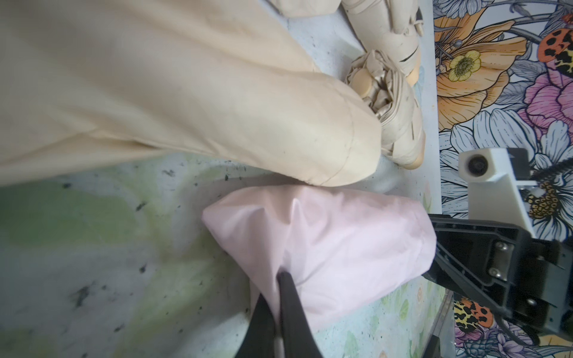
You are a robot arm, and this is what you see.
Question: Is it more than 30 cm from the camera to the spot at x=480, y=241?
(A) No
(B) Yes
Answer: A

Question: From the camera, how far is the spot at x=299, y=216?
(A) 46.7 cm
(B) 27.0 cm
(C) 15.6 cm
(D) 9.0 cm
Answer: D

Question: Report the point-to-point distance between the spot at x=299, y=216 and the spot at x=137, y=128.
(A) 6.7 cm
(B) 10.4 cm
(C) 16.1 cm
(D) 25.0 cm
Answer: A

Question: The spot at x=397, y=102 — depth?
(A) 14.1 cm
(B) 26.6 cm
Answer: A

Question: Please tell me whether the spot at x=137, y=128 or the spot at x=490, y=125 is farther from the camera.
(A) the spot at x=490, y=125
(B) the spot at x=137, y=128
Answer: A

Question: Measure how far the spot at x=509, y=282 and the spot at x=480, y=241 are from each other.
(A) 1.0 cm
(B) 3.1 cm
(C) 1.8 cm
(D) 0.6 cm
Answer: B

